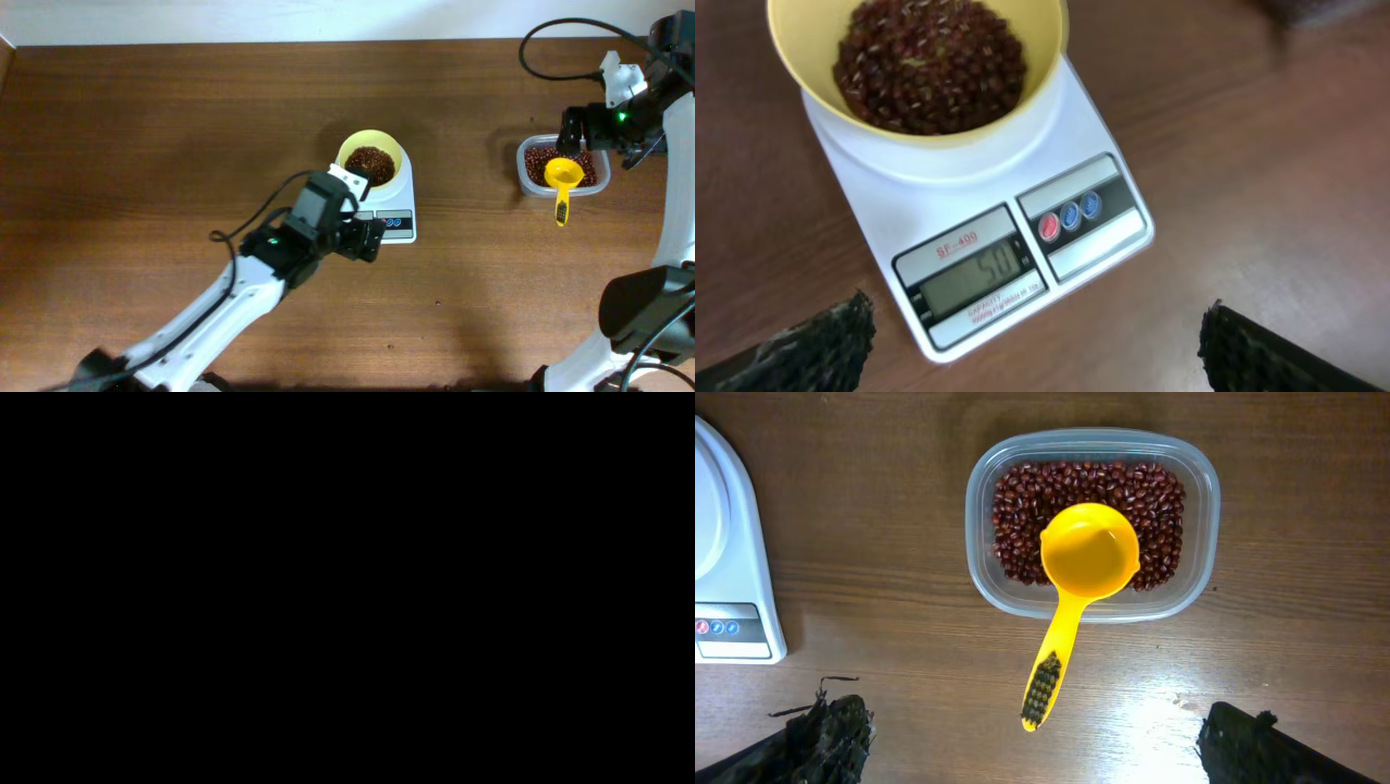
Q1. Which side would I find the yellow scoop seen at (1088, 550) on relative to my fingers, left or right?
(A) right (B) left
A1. (A) right

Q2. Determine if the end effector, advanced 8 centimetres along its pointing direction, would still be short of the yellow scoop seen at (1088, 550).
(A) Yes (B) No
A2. (A) Yes

